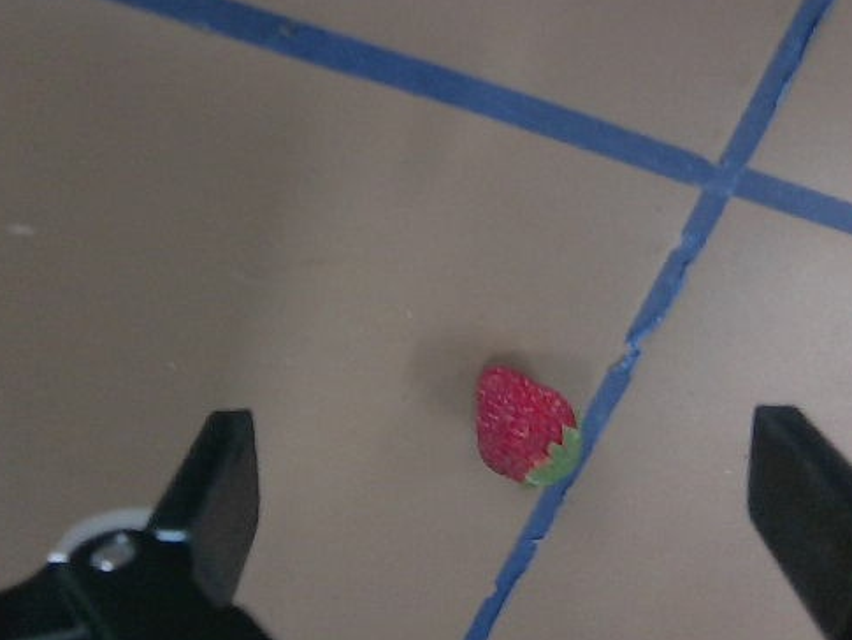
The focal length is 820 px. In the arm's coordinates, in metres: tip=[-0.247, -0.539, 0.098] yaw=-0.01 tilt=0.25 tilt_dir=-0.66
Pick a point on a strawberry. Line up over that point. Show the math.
Strawberry: pixel (529, 440)
Going straight down, the gripper lands at: (423, 255)
Offset right in the image ≈ 0.027 m
Offset up in the image ≈ -0.054 m
Image right, in the arm's axes = (cos(yaw), sin(yaw)) = (cos(-0.01), sin(-0.01)) = (1.000, -0.010)
Image up, in the arm's axes = (-sin(yaw), cos(yaw)) = (0.010, 1.000)
Move = offset right * image right + offset up * image up = 0.027 * (1.000, -0.010) + (-0.054) * (0.010, 1.000) = (0.026, -0.054) m
Target = tip + move = (-0.247, -0.539) + (0.026, -0.054) = (-0.221, -0.593) m
Distance to move = sqrt(0.026^2 + (-0.054)^2) = 0.060 m
Already lined up (within 0.02 m)? 0.060 >= 0.02, so no
